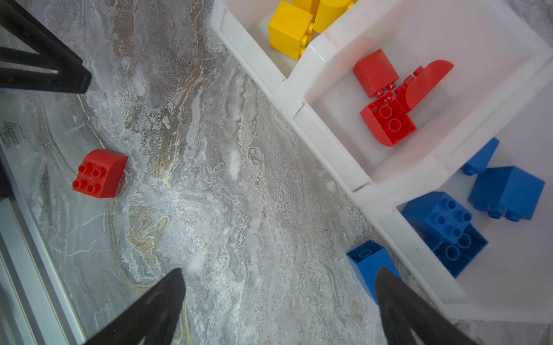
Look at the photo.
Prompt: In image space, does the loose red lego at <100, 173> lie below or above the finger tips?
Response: above

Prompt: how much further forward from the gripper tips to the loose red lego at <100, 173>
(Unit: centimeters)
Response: 12.2 cm

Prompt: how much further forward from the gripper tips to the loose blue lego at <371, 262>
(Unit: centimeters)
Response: 6.2 cm

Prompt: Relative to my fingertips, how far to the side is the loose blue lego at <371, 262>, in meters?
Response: 0.088 m right

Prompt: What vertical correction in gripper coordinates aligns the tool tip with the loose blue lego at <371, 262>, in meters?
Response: 0.068 m down

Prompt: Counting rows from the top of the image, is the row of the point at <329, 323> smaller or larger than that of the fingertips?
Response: larger

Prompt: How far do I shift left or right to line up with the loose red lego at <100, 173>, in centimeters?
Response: 18.6 cm left

